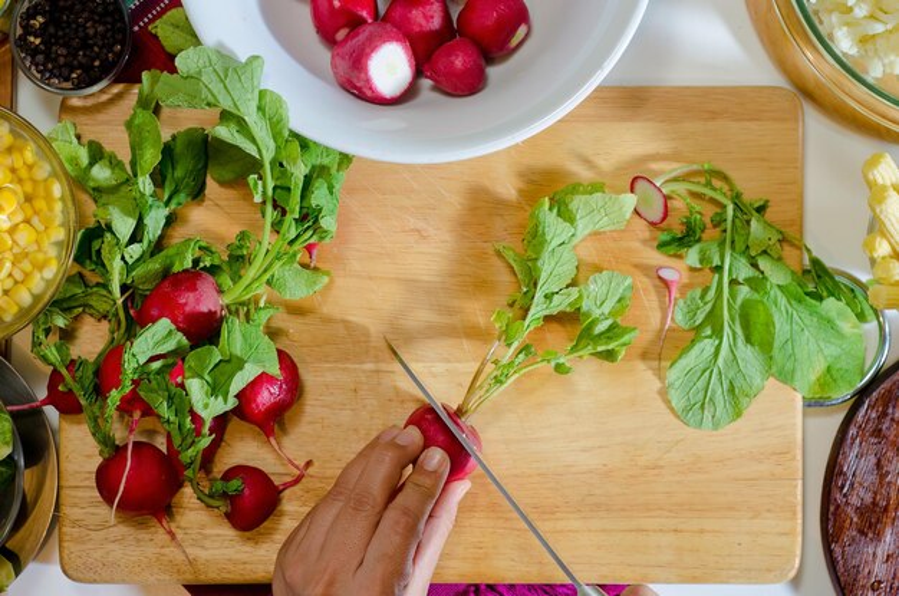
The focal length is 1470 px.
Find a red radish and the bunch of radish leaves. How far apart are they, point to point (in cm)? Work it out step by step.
Red radish: pixel (270, 399), depth ≈ 76.2 cm
Bunch of radish leaves: pixel (145, 254), depth ≈ 76.7 cm
Gap in the image plane ≈ 10.0 cm
Depth gap = 76.7 - 76.2 = 0.5 cm
Distance = sqrt(gap in the image plane^2 + depth gap^2) = sqrt(10.0^2 + 0.5^2) = 10.0 cm
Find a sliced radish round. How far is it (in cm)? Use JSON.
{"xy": [374, 63], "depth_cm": 71.4}
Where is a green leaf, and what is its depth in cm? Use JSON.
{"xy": [723, 362], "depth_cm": 76.0}
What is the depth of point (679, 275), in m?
0.783
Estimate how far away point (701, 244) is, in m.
0.768
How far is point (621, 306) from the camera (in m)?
0.763
